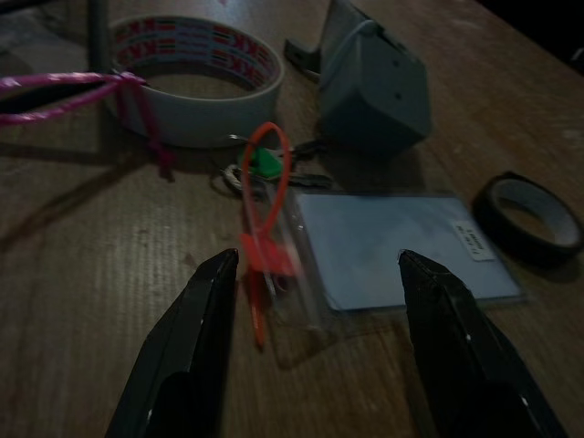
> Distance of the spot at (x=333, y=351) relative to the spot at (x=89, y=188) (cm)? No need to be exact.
11 cm
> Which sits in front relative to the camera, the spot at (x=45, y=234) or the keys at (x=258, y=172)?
The spot at (x=45, y=234)
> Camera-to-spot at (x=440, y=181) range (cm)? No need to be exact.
20 cm
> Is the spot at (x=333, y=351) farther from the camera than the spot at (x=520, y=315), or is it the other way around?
The spot at (x=520, y=315)
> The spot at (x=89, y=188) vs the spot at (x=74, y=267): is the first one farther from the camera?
Yes
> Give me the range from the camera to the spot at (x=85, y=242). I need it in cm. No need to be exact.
12 cm
